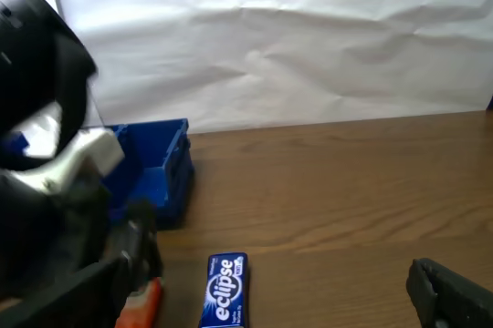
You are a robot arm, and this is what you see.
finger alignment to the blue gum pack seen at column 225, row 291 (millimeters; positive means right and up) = (-41, -138)
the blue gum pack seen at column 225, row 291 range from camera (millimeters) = 252
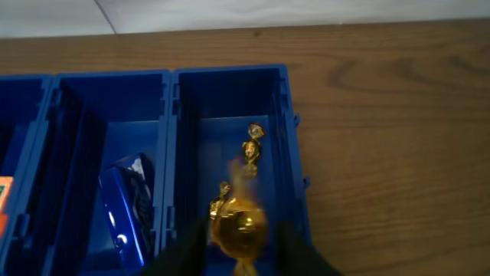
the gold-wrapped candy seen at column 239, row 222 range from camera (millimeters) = 88
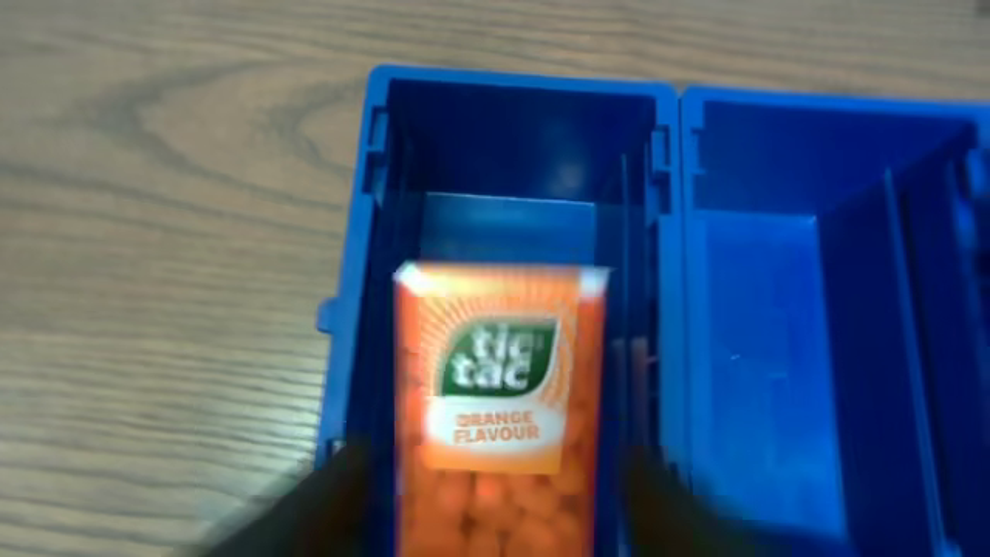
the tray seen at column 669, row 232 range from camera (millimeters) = 147
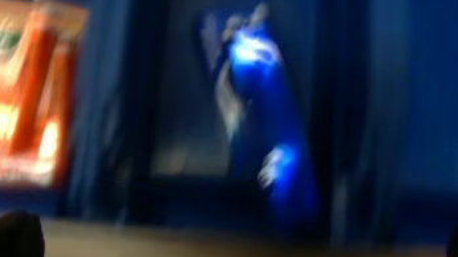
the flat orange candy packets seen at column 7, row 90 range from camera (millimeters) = 177
